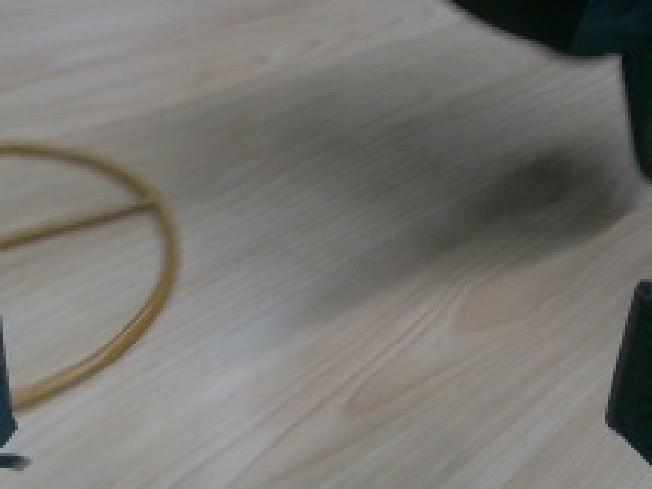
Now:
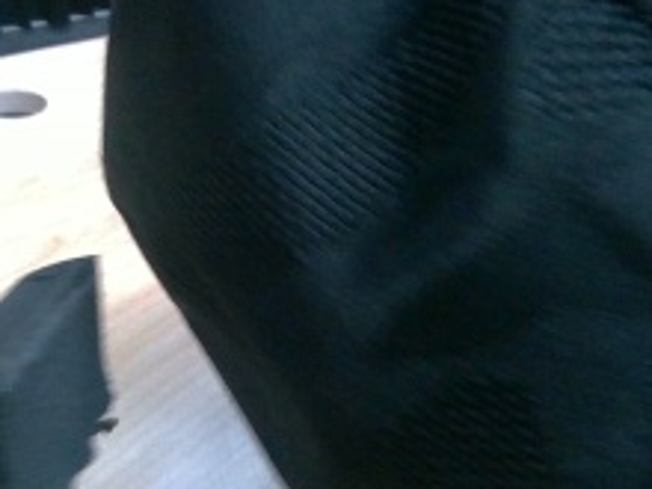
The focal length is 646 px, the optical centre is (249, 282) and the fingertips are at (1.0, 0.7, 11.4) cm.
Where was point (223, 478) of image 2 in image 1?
[380, 228]
